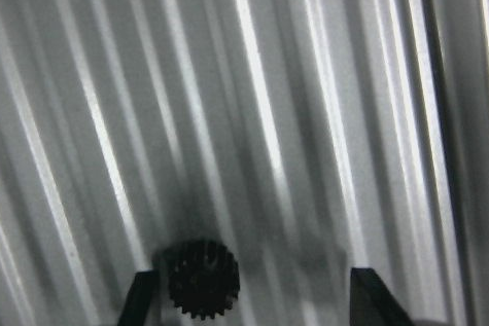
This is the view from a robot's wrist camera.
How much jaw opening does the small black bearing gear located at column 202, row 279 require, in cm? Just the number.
2.1
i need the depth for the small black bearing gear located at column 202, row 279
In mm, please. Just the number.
145
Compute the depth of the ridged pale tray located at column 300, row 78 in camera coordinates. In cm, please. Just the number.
14.3
